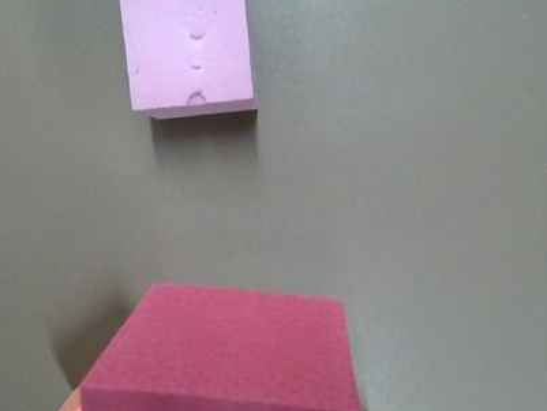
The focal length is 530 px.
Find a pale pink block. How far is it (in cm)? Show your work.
Position in the image: (183, 18)
Edges: (126, 49), (247, 37)
Span in the image = sqrt((247 - 126)^2 + (49 - 37)^2) = 122 px
Actual span ≈ 5.8 cm
Depth = focal length * actual span / span in the image = 530 * 5.8 / 122 = 25.2 cm
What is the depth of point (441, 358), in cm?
33.9
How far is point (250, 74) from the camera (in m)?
0.25
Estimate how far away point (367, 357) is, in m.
0.34
